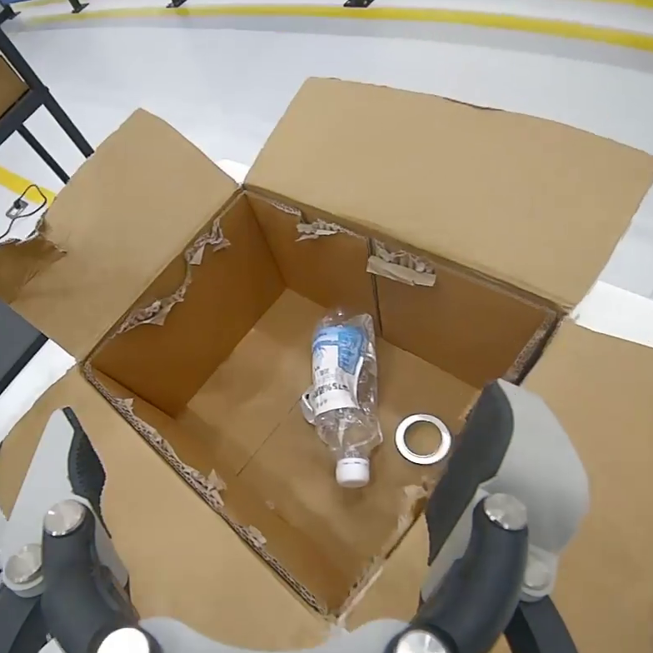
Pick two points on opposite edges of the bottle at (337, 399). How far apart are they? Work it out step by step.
Real span ≈ 6.5 cm
Opposite edges: (310, 402), (376, 397)
Span in pixels = √((376 − 310)² + (402 − 397)²) = 66 px
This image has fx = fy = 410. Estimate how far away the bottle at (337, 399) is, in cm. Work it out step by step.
Depth = focal length × real span / span in pixels = 410 × 6.5 / 66 = 40.4 cm
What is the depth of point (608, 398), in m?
0.208
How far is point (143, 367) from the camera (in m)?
0.421
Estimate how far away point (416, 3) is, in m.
1.755
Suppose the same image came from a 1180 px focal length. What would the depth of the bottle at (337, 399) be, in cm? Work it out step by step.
Depth = focal length × real span / span in pixels = 1180 × 6.5 / 66 = 116.2 cm
